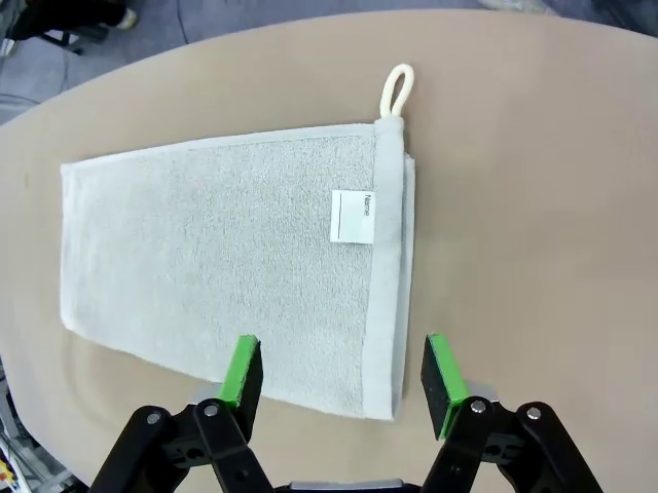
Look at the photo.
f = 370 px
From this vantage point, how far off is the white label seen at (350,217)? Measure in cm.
22.6

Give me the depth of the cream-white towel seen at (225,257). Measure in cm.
26.4

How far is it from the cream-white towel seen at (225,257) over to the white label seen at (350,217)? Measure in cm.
9.9

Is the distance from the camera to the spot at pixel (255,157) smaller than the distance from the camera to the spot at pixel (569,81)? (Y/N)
N

